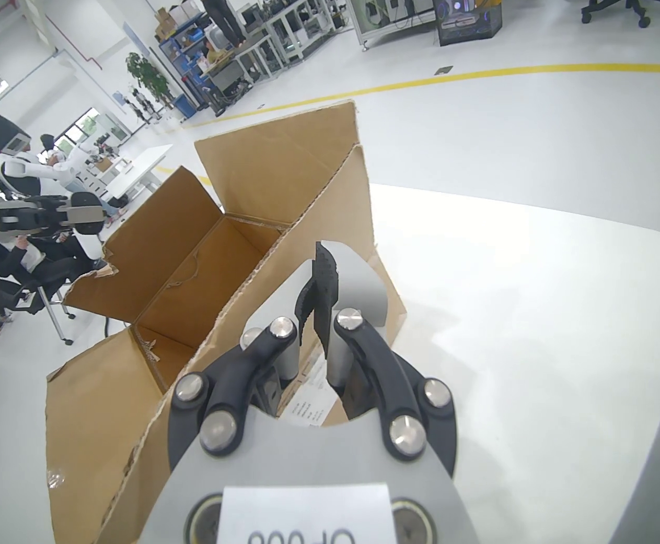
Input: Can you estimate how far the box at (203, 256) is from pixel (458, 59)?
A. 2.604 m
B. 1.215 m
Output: A
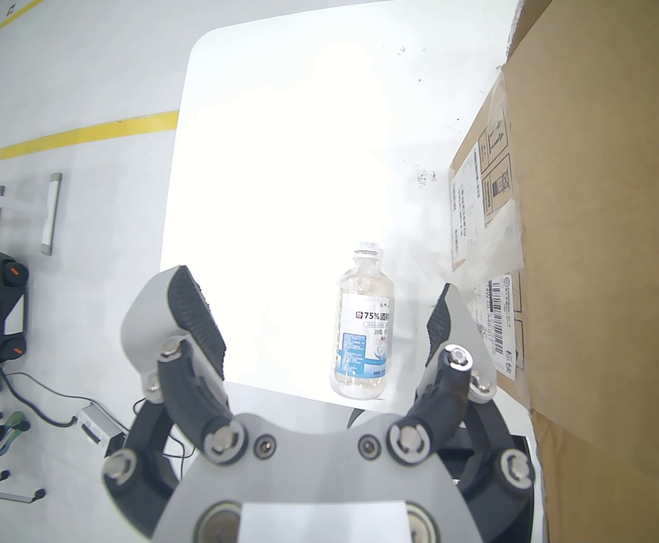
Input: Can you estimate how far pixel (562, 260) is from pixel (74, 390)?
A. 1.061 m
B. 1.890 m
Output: B
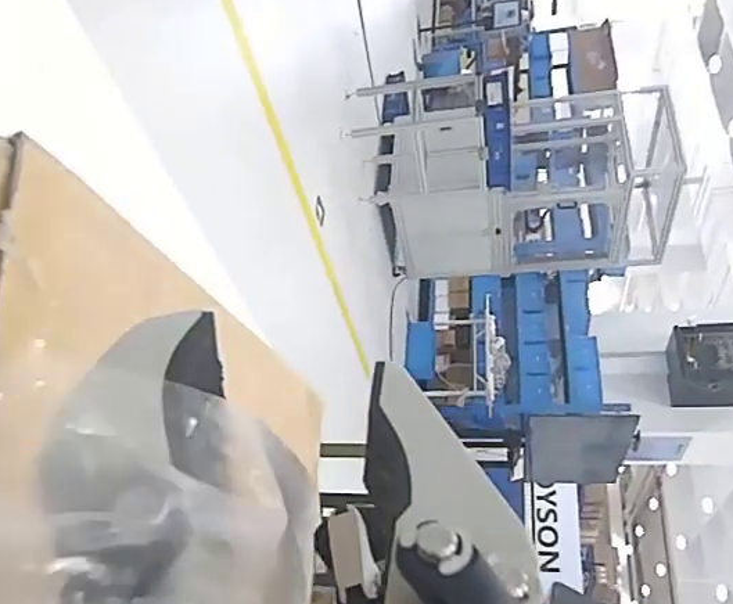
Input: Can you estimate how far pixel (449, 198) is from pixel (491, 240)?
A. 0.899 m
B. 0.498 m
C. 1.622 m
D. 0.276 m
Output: B
